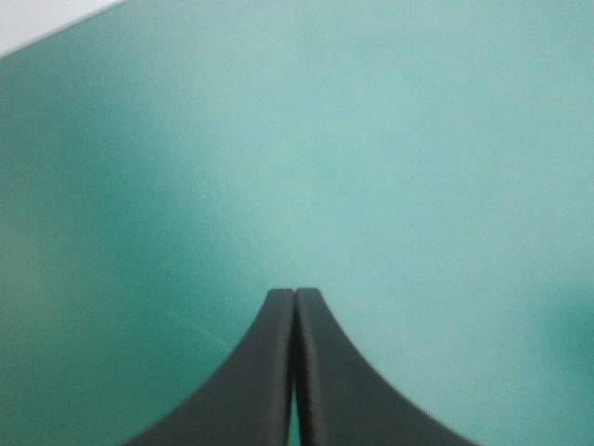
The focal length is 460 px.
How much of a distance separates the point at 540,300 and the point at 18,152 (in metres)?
0.359

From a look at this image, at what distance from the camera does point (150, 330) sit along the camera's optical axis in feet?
0.952

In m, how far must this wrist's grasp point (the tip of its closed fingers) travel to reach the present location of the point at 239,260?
0.183

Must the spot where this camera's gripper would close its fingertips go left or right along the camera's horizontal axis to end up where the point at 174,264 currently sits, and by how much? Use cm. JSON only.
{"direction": "left", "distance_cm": 7.9}

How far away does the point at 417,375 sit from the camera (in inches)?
11.02

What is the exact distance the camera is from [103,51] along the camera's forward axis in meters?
0.338

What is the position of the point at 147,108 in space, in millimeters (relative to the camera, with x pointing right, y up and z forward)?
(-103, 65, 327)

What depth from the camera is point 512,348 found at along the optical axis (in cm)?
28.2

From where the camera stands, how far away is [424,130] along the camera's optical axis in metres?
0.318

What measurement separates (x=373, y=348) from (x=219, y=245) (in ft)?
0.385

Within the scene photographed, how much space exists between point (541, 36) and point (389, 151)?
14.1 cm

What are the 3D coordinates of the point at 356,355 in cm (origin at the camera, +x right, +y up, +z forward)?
(1.2, -2.9, 8.5)

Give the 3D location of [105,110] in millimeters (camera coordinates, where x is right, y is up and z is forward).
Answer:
(-133, 64, 327)

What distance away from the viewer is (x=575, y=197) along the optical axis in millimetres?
304

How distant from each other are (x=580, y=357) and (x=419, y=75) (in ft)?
0.680

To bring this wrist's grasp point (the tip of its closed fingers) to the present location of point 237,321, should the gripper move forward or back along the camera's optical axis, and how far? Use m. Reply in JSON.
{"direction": "forward", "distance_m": 0.170}

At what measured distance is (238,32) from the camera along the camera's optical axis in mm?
339

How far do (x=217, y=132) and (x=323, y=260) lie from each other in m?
0.115

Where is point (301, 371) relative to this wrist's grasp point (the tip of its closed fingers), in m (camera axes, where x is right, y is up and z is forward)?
(0.000, -0.003, -0.027)

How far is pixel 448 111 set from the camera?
32.1 centimetres

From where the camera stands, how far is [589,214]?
0.988ft

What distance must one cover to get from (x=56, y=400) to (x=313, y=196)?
0.202 metres

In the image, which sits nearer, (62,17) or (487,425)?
(487,425)
